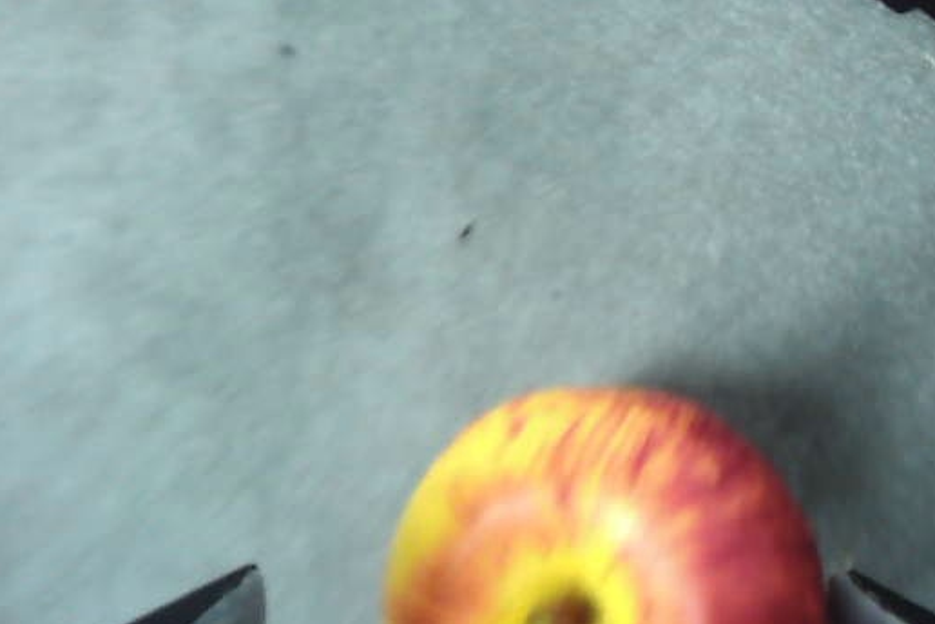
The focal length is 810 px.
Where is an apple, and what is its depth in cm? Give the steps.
Location: (604, 586)
Endpoints: (386, 622), (823, 622)
Size in pixels = 823 − 386 = 437 px
Actual size ≈ 6.5 cm
Distance from the camera = focal length × actual size / size in pixels = 810 × 6.5 / 437 = 12.0 cm
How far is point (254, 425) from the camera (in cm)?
19.6
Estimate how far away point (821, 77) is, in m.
0.18
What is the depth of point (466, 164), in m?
0.20
